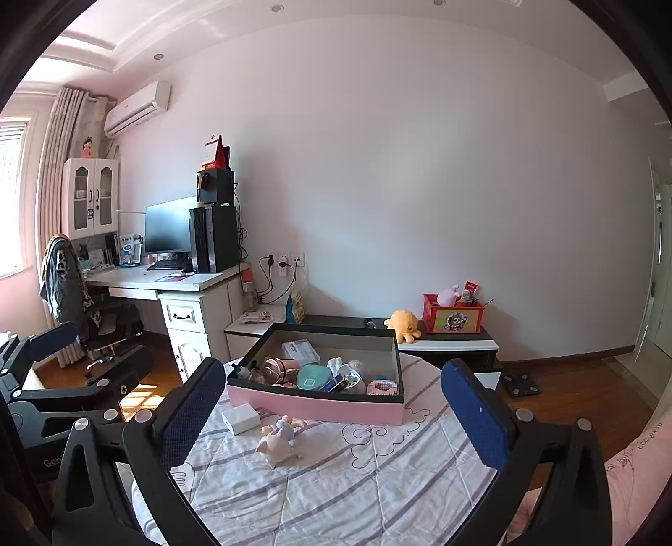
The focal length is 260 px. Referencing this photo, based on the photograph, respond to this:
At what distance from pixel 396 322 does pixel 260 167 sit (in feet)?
4.04

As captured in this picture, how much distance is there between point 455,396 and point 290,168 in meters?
1.59

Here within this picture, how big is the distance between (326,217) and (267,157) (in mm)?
551

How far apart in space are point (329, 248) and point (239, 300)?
62.3cm

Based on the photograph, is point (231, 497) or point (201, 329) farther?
point (201, 329)

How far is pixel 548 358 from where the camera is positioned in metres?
1.45

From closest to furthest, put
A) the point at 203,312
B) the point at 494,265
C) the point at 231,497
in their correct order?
1. the point at 231,497
2. the point at 203,312
3. the point at 494,265

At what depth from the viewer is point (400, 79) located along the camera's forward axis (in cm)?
119.3

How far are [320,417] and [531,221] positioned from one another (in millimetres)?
1719

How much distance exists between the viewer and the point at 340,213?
146.7 centimetres

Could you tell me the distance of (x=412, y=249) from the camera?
4.766ft

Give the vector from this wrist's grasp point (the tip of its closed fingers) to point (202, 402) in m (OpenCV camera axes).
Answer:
(-0.050, 0.007, -0.046)

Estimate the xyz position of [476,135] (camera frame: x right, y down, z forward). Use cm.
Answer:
(90.2, -94.0, 121.0)

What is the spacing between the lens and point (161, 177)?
1.59 metres

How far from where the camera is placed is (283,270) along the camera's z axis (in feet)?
5.20

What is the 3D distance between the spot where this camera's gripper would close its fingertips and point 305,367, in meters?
0.34

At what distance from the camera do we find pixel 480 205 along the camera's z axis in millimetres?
1318

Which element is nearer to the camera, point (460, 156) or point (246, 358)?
point (246, 358)

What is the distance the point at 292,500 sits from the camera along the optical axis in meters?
0.22

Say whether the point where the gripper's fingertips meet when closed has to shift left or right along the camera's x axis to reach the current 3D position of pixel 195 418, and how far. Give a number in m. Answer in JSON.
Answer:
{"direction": "left", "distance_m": 0.051}

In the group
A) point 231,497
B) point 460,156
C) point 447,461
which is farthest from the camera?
point 460,156

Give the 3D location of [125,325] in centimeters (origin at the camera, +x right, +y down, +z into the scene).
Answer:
(-142.0, 25.8, 135.9)

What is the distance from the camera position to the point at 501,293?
141.7 centimetres

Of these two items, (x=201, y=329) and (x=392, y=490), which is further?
(x=201, y=329)

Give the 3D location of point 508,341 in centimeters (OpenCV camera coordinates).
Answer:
(124.9, 37.5, 148.2)

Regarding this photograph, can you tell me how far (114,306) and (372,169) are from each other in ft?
6.15

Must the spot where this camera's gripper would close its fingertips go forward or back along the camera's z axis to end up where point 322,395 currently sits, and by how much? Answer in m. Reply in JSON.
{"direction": "forward", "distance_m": 0.226}
